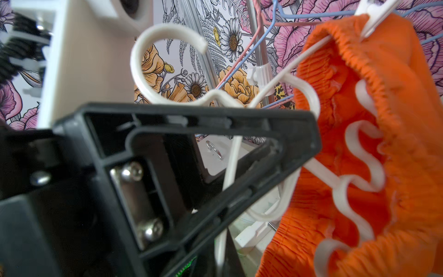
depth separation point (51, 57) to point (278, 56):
397 mm
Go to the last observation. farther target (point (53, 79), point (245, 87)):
Point (245, 87)
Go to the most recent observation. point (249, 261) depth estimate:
421 mm
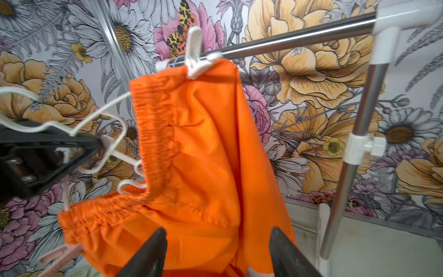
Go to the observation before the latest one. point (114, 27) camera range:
77 mm
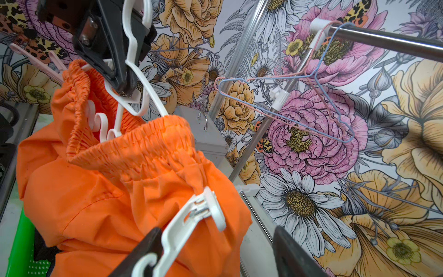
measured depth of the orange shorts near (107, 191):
203 mm
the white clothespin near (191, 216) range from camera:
104 mm
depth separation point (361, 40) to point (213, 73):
506 mm
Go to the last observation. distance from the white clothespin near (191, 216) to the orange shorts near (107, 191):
161 mm
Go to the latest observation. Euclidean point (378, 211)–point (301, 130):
300 mm
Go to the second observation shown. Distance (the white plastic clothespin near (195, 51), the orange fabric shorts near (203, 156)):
109 mm
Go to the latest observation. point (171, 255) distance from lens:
83 mm
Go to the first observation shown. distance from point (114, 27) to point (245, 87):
598 mm
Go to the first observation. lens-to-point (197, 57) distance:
674 mm
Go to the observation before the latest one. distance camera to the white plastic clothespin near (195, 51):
167 mm
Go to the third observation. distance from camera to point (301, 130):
585 mm
